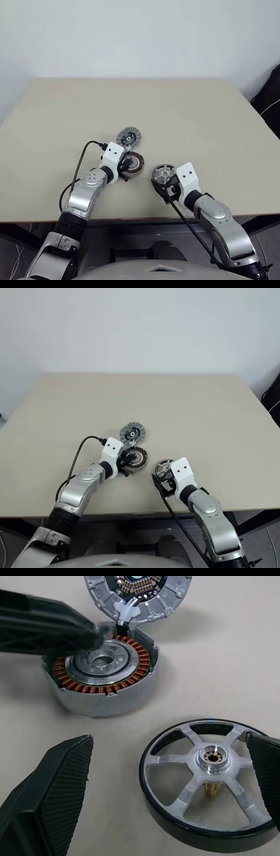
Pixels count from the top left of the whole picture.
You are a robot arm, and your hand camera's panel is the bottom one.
Give the depth of point (52, 633) relative to the camera. Report lengths in millimetres. Number only. -> 151
Could you estimate how far point (215, 804) is from the camera? Report lengths in millimetres. Number only. -> 138
Say the depth of point (156, 747). Report lengths in millimetres. Number only. -> 150
Is point (90, 720) nearer to the point the photo was taken from than point (215, 766)? Answer yes or no. -> no
depth of point (156, 682)
Report lengths in millimetres. Number only. -> 188
Depth estimate for point (114, 607), please. Report lengths in millimetres. Number only. -> 207
If I drew a straight line from point (114, 607) to point (215, 804), how long would it be? Report lengths in millimetres. Number only. -> 180
